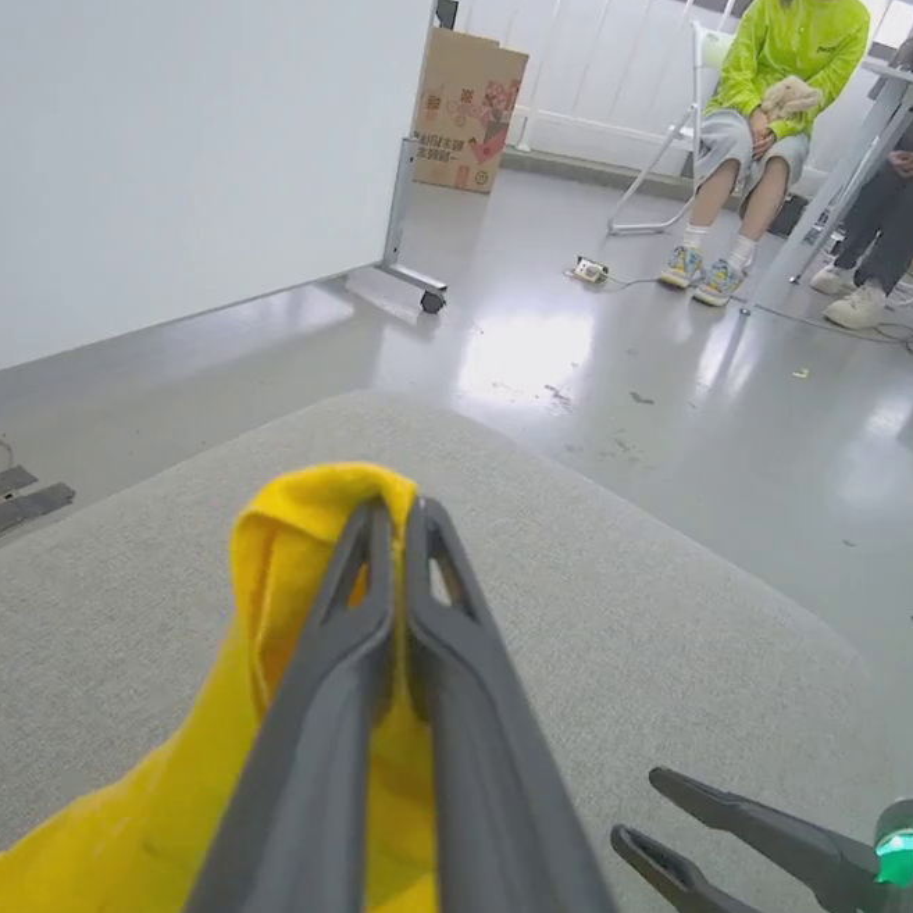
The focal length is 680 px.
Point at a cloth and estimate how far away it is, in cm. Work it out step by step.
Location: (808, 34)
Opposite edges: (736, 36), (849, 79)
Size in the image = sqrt((849 - 736)^2 + (79 - 36)^2) = 121 px
Real size: about 40.5 cm
Depth = focal length * real size / size in the image = 680 * 40.5 / 121 = 227.6 cm
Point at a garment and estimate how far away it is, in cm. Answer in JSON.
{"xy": [888, 221], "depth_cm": 249.5}
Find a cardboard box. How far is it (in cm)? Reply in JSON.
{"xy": [474, 72], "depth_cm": 251.6}
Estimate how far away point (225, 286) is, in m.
1.28
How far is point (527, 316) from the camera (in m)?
1.88
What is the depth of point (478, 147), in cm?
268.6
